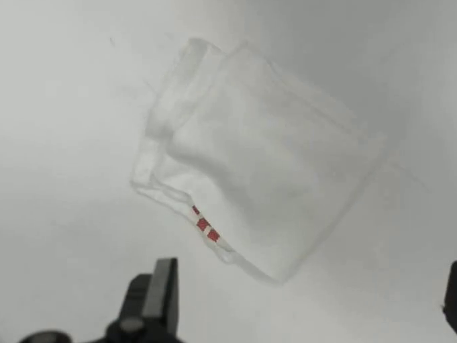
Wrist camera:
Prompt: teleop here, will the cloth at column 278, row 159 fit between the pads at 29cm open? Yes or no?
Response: yes

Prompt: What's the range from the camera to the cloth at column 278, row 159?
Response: 0.418m

